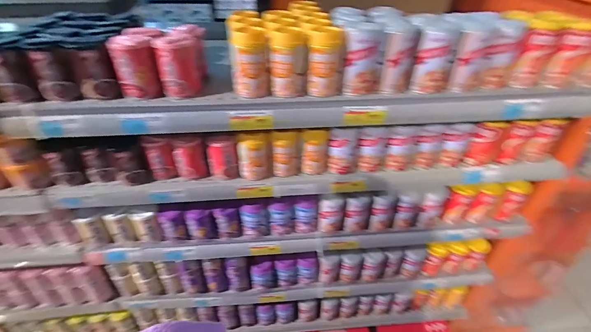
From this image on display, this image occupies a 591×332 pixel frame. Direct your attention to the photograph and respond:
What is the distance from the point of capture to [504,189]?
83.8 cm

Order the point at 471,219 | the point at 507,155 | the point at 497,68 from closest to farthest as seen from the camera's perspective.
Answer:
1. the point at 497,68
2. the point at 507,155
3. the point at 471,219

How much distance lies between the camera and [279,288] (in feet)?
3.129

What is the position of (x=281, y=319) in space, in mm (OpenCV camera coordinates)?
(-49, 531, 1082)

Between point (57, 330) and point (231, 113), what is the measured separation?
99.7cm

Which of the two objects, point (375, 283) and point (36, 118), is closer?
point (36, 118)

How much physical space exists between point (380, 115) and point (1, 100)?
685 millimetres

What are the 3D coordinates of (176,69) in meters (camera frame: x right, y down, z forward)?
(-0.207, -0.169, 0.544)

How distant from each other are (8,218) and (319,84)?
2.594 feet

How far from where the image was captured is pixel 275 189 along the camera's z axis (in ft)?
2.274

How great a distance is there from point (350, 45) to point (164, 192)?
0.479m

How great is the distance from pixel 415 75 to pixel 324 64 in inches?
7.25

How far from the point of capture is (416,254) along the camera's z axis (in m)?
0.923

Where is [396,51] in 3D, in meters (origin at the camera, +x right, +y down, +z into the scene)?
(0.181, -0.205, 0.559)

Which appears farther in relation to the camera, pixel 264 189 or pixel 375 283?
pixel 375 283

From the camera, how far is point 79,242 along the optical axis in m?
0.780

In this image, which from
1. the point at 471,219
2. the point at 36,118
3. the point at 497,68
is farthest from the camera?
the point at 471,219

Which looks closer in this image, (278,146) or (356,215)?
(278,146)

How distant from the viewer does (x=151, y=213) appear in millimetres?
739

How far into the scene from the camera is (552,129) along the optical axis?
0.716 m

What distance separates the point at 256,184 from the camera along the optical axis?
2.280 ft

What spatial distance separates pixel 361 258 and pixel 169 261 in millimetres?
538

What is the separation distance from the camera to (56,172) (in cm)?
65.2
